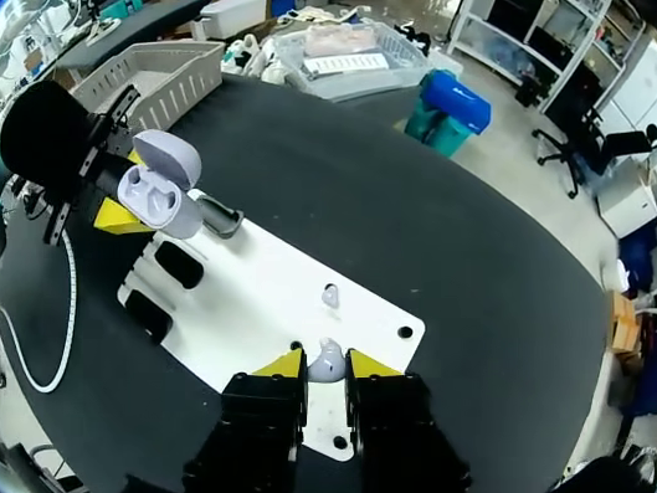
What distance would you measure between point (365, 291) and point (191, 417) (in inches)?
8.62

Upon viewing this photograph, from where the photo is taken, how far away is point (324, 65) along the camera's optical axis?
1.888ft

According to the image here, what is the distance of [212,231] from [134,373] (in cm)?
18.2

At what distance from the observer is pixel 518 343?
241 mm

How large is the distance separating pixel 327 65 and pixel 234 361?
69.7 cm

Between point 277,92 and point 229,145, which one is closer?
point 229,145

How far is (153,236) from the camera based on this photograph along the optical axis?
250 mm

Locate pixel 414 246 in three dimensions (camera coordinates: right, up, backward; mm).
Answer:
(94, 0, -277)

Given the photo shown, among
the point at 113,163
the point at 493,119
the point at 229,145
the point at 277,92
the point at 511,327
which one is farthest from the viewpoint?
the point at 493,119

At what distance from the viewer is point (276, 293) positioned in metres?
0.239

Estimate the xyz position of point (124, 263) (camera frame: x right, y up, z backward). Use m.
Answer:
(-0.242, -0.019, -0.242)

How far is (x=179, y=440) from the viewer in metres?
0.180

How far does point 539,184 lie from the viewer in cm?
139.2

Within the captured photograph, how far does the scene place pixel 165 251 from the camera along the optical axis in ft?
0.716

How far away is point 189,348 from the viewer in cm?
21.1

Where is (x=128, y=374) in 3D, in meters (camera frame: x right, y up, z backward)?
(-0.218, -0.138, -0.198)

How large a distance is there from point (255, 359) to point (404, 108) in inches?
28.54

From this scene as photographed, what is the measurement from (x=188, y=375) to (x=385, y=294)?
215mm

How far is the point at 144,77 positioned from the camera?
0.394 m

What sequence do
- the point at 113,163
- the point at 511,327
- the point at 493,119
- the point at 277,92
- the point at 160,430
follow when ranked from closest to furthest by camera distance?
the point at 113,163 < the point at 160,430 < the point at 511,327 < the point at 277,92 < the point at 493,119

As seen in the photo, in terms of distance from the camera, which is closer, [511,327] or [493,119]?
[511,327]

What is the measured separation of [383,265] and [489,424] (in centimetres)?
23.0

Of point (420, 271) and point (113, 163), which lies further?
point (420, 271)
